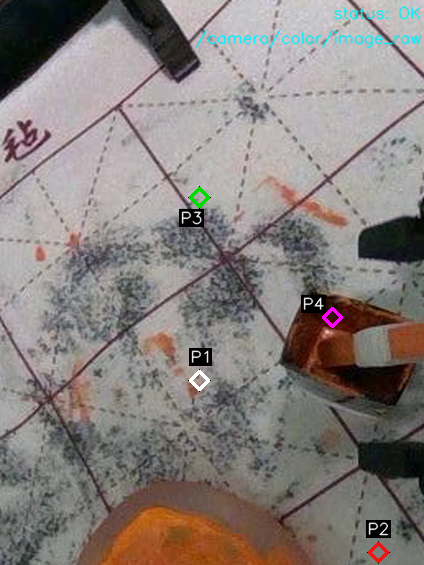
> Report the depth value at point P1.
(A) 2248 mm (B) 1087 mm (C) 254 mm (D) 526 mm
(C) 254 mm
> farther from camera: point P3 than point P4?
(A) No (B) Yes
(B) Yes
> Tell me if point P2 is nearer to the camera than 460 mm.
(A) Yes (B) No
(A) Yes
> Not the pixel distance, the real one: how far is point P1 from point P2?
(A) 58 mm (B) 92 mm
(B) 92 mm
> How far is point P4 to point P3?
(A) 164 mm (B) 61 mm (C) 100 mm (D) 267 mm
(C) 100 mm
